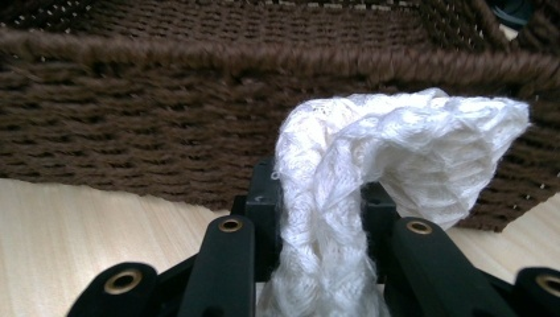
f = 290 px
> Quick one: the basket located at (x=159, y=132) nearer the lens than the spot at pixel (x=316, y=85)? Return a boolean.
false
